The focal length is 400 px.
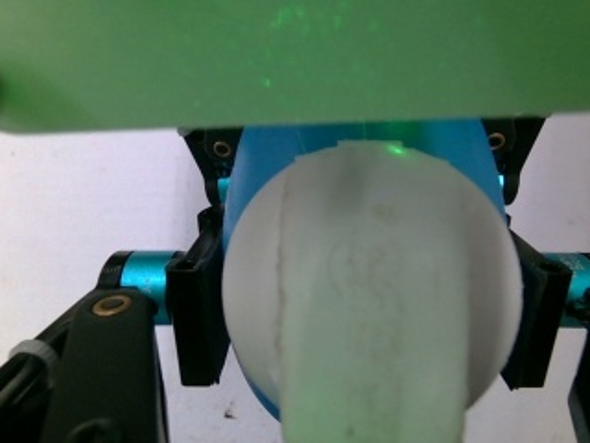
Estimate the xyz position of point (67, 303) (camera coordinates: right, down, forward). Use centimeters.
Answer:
(-17.9, 6.5, 32.3)

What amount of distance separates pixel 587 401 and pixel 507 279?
0.026 m

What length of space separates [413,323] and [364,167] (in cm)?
2.6

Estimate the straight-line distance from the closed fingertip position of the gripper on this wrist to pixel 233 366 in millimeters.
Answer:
225

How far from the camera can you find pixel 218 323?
0.290 feet

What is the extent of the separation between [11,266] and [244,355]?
34.1 cm

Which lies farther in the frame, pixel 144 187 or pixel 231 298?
pixel 144 187

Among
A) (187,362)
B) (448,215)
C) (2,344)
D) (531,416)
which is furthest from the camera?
(2,344)

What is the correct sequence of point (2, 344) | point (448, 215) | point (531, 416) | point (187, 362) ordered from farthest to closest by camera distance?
point (2, 344) → point (531, 416) → point (187, 362) → point (448, 215)

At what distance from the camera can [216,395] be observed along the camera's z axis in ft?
0.999

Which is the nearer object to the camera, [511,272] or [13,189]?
[511,272]

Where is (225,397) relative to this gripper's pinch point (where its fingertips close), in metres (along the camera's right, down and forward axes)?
(-0.067, 0.125, 0.191)

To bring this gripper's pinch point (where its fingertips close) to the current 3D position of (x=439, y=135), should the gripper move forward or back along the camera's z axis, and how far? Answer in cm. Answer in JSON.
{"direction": "back", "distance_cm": 4.3}

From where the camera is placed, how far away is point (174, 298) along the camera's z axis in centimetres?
8.0

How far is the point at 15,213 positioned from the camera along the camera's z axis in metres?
0.332

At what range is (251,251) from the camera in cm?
6.9

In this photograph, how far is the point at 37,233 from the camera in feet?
1.078

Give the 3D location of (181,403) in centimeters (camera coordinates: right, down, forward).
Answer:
(-8.6, 13.8, 30.7)

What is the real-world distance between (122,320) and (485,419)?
0.297m

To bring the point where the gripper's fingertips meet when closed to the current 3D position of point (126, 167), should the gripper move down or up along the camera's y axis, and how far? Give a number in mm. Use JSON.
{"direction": "up", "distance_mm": 50}

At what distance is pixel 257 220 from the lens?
0.226 feet

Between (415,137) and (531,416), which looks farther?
(531,416)

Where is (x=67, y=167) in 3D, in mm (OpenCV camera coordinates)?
(-182, -44, 328)

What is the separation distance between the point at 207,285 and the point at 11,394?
0.035 m

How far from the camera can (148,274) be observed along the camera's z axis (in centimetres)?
8.3

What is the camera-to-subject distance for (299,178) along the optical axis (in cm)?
6.6

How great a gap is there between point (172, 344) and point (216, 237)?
0.246 meters
